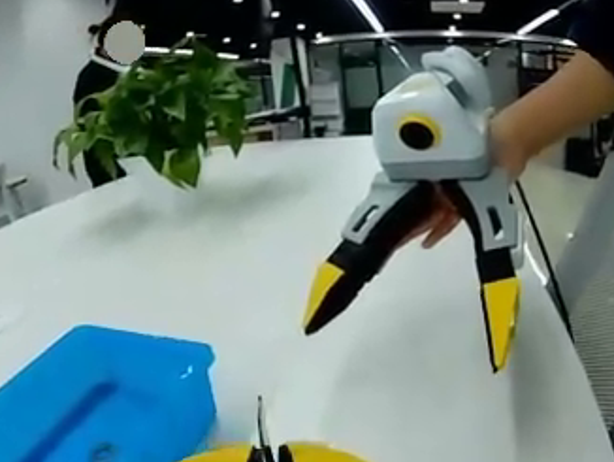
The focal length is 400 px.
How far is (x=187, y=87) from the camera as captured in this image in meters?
0.639

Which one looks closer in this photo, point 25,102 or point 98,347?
point 98,347

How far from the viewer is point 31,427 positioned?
0.190 metres

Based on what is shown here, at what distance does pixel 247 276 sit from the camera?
1.462 ft

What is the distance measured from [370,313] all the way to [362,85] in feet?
19.770

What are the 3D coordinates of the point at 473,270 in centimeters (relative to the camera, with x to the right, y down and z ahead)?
(18.6, 4.1, 41.4)

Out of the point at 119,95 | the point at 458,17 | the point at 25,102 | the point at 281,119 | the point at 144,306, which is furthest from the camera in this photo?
the point at 458,17

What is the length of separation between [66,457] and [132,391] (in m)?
0.074

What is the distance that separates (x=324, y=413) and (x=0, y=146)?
3.726 m

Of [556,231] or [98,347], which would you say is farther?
[556,231]

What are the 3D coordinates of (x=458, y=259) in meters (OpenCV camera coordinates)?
(0.181, 0.031, 0.448)

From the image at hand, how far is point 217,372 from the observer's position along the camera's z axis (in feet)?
0.926

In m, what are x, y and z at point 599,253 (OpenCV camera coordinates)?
(0.293, 0.014, 0.316)

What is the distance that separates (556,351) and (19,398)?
0.394 meters

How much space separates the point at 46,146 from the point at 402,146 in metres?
3.230

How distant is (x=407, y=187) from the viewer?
0.913 feet

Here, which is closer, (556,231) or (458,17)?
(556,231)

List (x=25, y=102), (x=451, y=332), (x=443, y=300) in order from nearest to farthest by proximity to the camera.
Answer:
(x=451, y=332), (x=443, y=300), (x=25, y=102)

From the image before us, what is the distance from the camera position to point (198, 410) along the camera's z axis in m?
0.210

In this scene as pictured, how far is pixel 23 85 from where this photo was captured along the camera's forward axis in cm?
245.9

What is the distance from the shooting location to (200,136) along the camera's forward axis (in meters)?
0.674

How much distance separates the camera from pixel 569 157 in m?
4.619

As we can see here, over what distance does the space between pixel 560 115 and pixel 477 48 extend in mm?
6339
